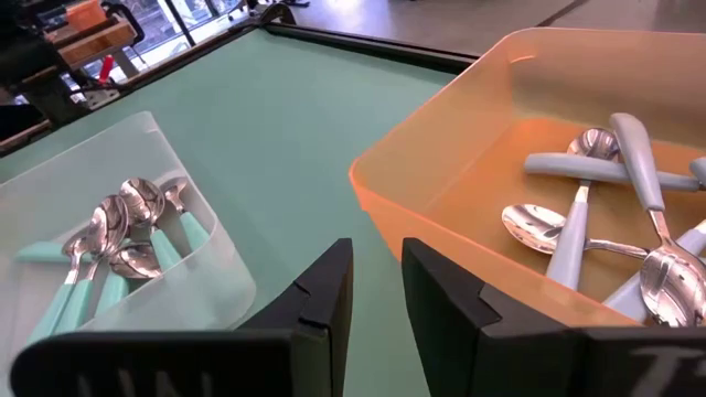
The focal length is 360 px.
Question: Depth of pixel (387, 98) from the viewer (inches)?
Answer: 14.7 in

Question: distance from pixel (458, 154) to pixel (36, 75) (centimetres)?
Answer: 62.8 cm

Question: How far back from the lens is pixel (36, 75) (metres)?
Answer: 0.527 m

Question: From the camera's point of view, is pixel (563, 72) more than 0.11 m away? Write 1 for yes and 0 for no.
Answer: 1

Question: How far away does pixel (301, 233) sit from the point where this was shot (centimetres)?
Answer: 26.2 cm

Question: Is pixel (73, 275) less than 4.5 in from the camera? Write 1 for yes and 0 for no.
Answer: 0

